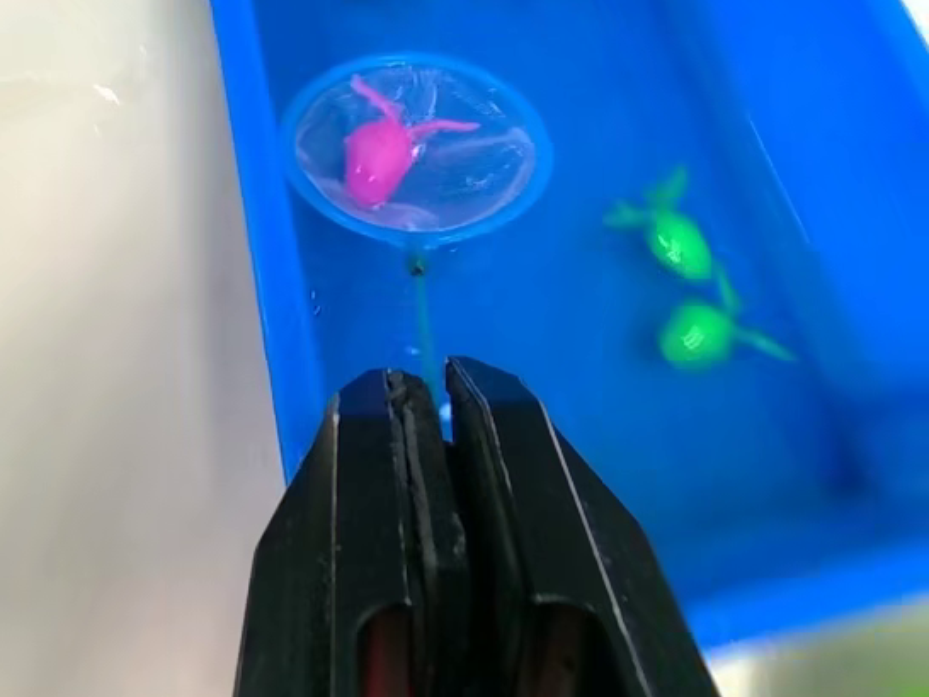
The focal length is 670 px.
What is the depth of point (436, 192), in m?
0.184
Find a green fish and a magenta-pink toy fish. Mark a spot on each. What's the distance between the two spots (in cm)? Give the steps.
Green fish: at (678, 243), depth ≈ 19.8 cm
Magenta-pink toy fish: at (381, 147), depth ≈ 17.9 cm
Offset across the image ≈ 9.1 cm
Depth offset = 19.8 - 17.9 = 1.9 cm
Straight-line distance = √(offset across the image² + depth offset²) = √(9.1² + 1.9²) = 9.3 cm
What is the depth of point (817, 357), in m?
0.198
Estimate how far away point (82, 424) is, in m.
0.194
